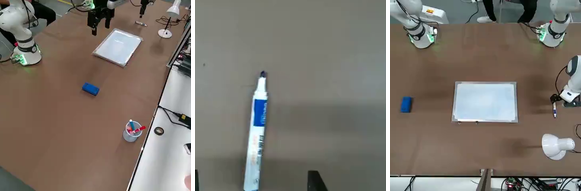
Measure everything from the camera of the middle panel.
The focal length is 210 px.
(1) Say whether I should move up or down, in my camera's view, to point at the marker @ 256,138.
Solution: up
